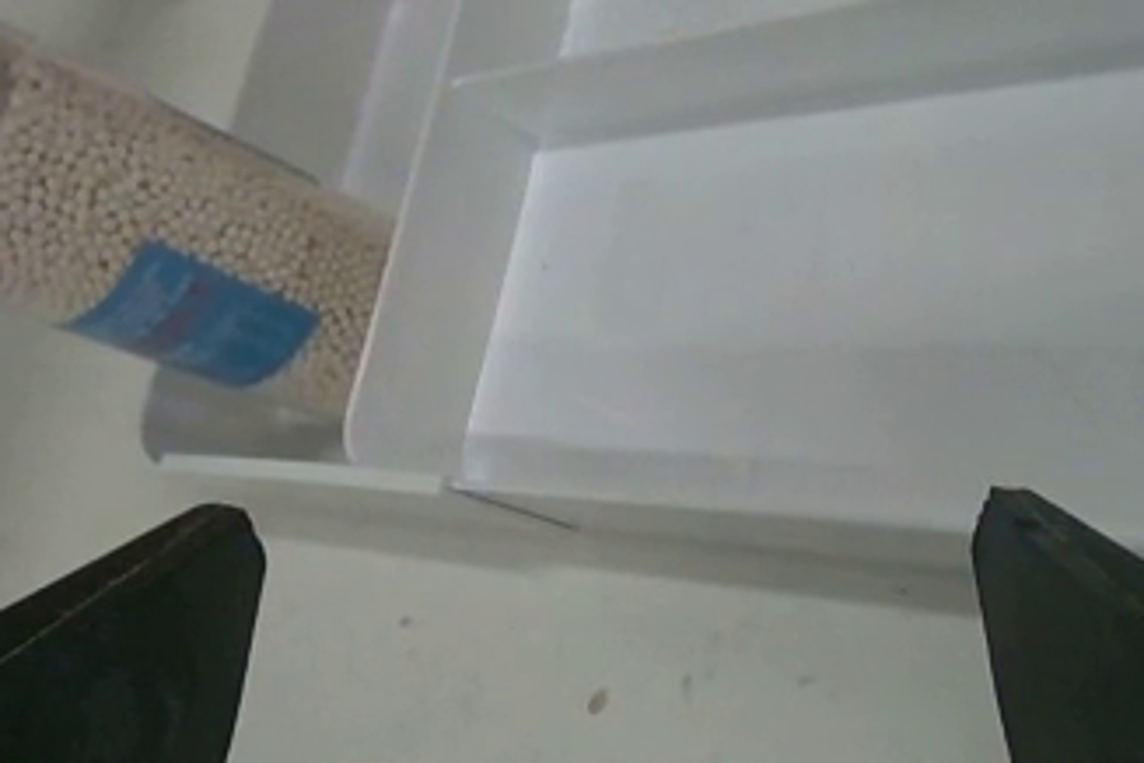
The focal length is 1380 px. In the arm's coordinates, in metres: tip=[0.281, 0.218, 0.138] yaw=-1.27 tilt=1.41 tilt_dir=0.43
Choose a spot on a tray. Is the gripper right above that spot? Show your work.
Tray: pixel (1110, 197)
Spot straight below the gripper: (1086, 712)
Error right in the picture ≈ 0.022 m
Error up in the picture ≈ 0.089 m
Picture right, in the arm's axes = (cos(yaw), sin(yaw)) = (cos(-1.27), sin(-1.27)) = (0.296, -0.955)
Picture up, in the arm's axes = (-sin(yaw), cos(yaw)) = (0.955, 0.296)
Move = error right × picture right + error up × picture up = 0.022 × (0.296, -0.955) + 0.089 × (0.955, 0.296) = (0.092, 0.005) m
New position = tip + move = (0.281, 0.218) + (0.092, 0.005) = (0.373, 0.223) m
Length of the move = √(0.092² + 0.005²) = 0.092 m
Lined up (within 0.02 m)? 0.092 ≥ 0.02, so no
